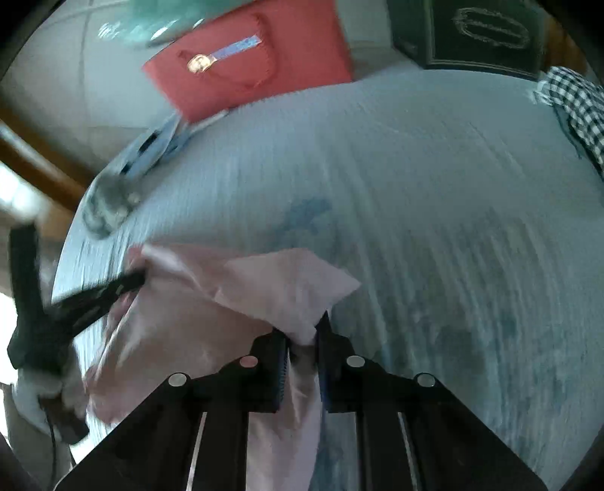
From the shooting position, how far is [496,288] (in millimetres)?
109

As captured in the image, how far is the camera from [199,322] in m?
0.148

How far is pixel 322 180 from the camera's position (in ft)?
0.591

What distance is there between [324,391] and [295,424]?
0.190 ft

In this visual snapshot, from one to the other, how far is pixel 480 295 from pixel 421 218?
67 mm

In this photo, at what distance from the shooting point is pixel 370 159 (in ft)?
0.569

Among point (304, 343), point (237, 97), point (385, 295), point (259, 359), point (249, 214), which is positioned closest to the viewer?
point (259, 359)

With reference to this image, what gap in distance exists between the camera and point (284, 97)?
251 mm

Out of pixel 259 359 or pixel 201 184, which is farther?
pixel 201 184

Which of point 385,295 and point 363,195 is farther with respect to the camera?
point 363,195

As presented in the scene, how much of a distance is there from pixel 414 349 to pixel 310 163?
0.541 feet

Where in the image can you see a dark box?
[472, 33]

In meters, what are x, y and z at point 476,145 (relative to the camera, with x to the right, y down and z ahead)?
(0.159, -0.100, 0.145)

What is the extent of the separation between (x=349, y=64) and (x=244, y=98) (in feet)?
0.503

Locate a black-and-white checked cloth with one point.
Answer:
(573, 105)

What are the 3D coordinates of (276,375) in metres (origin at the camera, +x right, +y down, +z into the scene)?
(-0.008, 0.042, 0.075)

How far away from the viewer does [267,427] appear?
10.6cm

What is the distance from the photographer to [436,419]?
47 millimetres

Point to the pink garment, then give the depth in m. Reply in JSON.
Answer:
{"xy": [263, 295], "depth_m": 0.118}

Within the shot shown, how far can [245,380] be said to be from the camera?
7.1 centimetres
